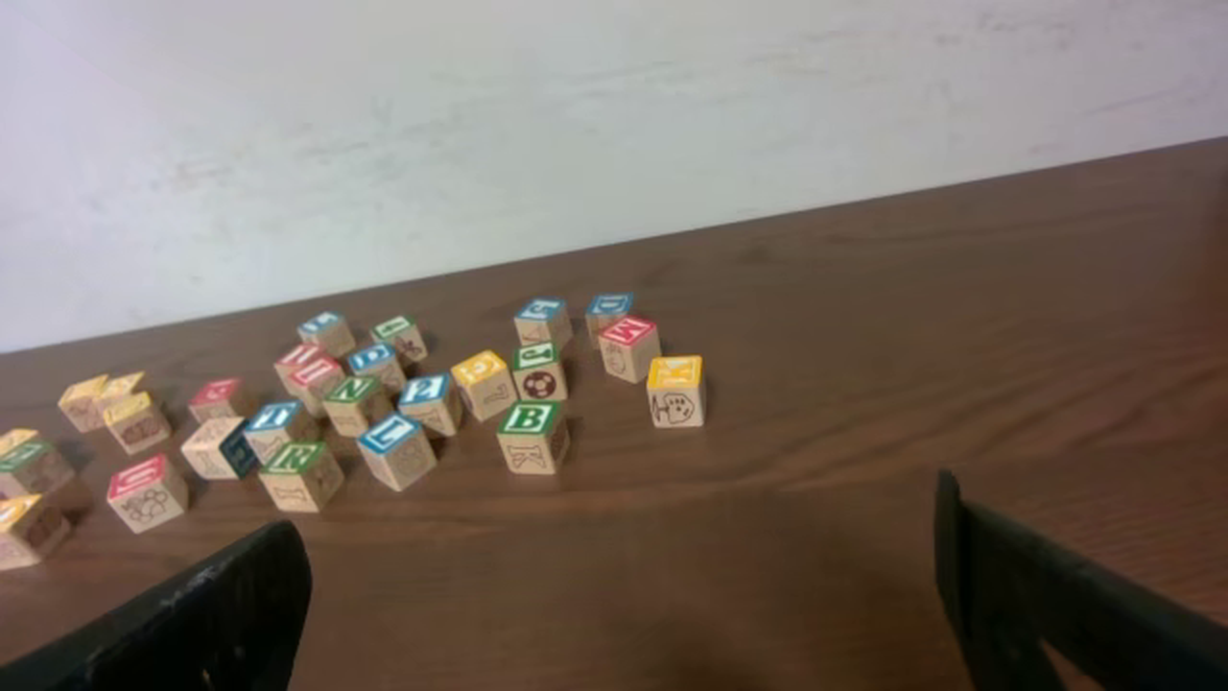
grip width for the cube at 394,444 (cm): 3.7
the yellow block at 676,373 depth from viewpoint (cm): 36.6
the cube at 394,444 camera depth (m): 0.359
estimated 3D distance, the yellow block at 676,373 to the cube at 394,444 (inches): 6.6
